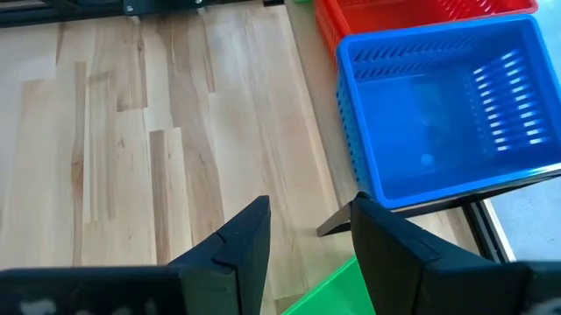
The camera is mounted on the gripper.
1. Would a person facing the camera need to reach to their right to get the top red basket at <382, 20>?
no
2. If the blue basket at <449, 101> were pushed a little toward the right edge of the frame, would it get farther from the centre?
yes
